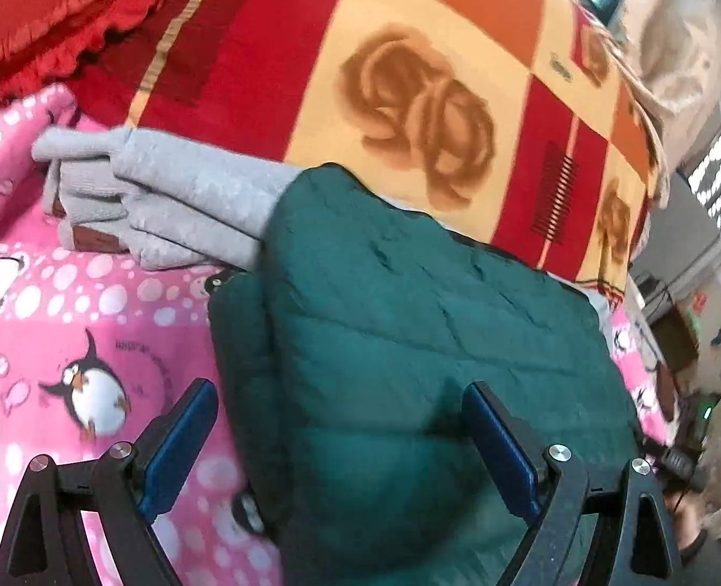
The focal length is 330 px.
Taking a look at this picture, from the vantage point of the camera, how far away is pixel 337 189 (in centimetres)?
19.1

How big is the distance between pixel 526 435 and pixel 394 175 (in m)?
0.275

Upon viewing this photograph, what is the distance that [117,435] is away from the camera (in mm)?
107

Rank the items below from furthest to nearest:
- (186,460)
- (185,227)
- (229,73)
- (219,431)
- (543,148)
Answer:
(543,148) → (229,73) → (185,227) → (219,431) → (186,460)

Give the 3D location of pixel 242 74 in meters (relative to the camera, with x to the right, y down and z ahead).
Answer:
(-0.095, -0.184, 0.214)

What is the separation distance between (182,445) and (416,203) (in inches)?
12.01

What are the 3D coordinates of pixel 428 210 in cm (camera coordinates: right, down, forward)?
(7.3, -8.8, 33.5)

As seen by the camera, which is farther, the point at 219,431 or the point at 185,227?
the point at 185,227

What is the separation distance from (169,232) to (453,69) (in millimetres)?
321

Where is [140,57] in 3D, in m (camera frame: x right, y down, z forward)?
(-0.174, -0.195, 0.166)

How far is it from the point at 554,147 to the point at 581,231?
0.582 feet

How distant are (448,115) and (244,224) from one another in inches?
9.91

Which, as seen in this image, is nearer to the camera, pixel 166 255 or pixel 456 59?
pixel 166 255

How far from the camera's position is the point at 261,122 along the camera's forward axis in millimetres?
237

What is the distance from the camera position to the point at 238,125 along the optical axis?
0.230 m

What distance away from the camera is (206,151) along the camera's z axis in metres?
0.181

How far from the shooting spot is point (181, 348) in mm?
154

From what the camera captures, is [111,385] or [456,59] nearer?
[111,385]

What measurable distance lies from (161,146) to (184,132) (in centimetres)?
7.6

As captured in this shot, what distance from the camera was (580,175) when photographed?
43.4 centimetres

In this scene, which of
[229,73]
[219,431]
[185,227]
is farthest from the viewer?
[229,73]

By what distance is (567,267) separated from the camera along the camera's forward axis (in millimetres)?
500

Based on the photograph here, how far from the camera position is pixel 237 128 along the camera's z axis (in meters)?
0.230
